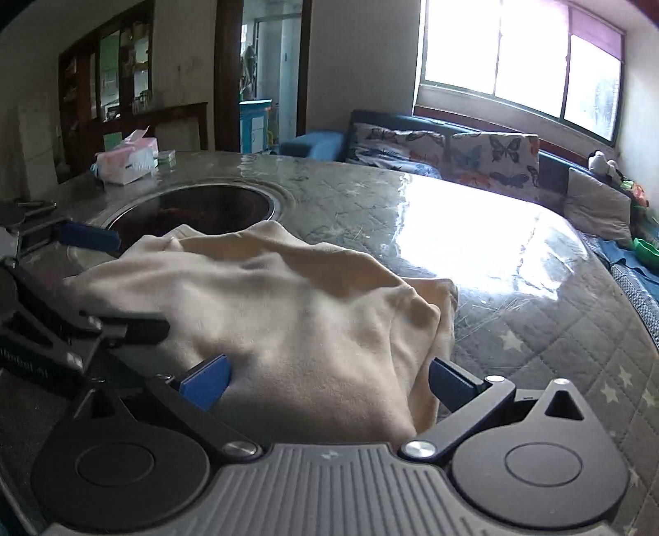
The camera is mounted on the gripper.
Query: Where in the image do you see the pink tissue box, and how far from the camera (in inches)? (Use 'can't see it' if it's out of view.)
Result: (128, 161), 18.3 in
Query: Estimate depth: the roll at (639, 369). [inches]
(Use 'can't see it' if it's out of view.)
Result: can't see it
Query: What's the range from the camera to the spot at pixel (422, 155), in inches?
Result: approx. 68.0 in
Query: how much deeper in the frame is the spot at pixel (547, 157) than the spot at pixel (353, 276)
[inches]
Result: approx. 51.2 in
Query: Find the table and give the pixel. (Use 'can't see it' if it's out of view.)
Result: (515, 330)
